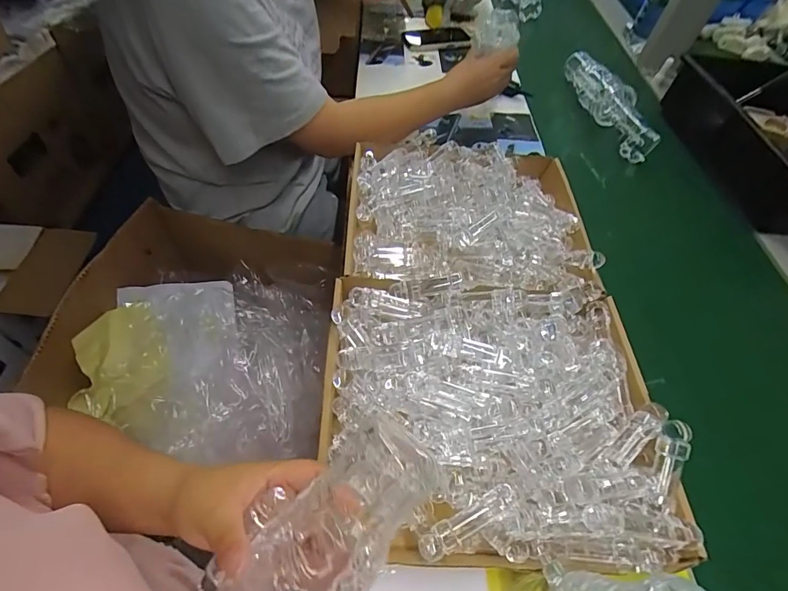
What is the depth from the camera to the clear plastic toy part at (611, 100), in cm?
80.4
